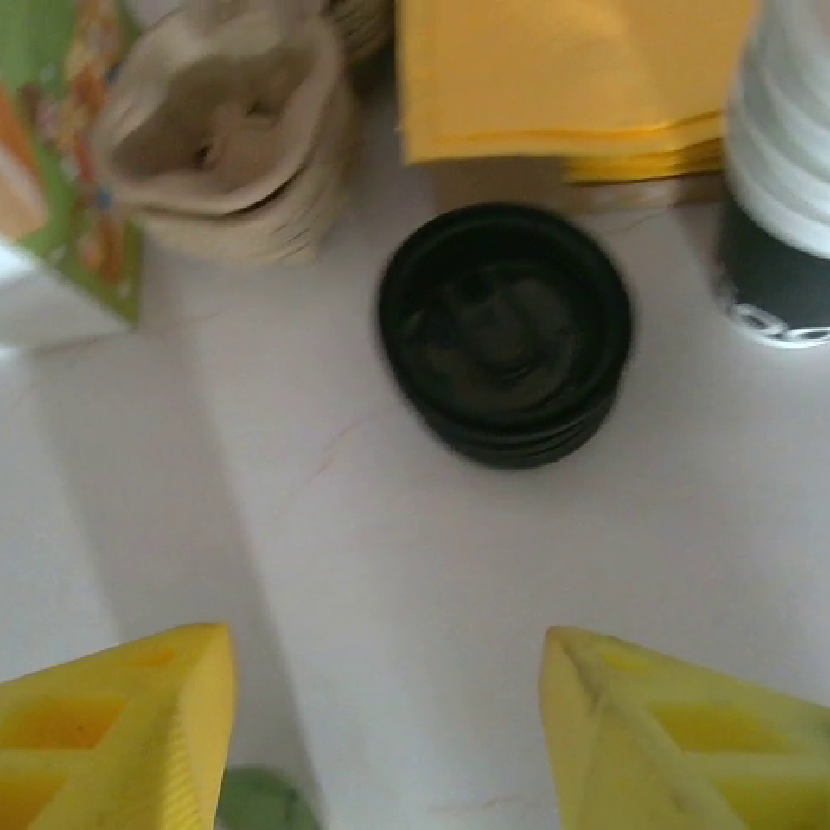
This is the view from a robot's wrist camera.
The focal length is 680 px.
> The arm must reach the lid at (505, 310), starting from the black cup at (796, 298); which direction across the image is that, left or right?
Left.
> Because of the black cup, which side of the frame is the risky lane, right or left?
Right.
> Holding the gripper still, which way must the lid be shifted, left or right as the camera sees it, to end up at the gripper?
Left.
